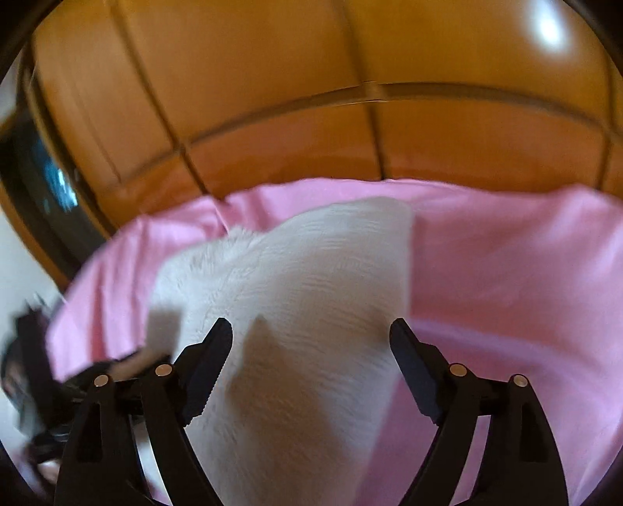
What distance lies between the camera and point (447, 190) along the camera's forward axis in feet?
0.90

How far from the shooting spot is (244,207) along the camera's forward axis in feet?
1.20

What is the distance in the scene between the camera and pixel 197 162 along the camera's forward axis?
0.43 meters

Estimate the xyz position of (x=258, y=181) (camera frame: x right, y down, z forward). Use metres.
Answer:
(-0.098, -0.146, 0.424)

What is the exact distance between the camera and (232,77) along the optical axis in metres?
0.27

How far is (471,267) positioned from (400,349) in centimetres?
14.2

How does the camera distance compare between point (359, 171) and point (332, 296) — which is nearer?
point (332, 296)

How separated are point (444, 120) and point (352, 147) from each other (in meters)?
0.14

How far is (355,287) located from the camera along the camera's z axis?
137mm

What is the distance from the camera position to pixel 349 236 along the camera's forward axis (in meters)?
0.16

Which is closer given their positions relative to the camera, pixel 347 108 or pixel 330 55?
pixel 330 55

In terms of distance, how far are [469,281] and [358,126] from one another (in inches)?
9.32

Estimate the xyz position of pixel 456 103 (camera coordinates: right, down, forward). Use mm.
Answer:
(173, -187, 204)

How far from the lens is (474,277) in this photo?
0.581 feet

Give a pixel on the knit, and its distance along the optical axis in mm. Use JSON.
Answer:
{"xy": [304, 311], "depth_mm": 130}

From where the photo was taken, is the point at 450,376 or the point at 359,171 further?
the point at 359,171

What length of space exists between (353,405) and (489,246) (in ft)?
0.66

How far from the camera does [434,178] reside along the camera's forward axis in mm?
295
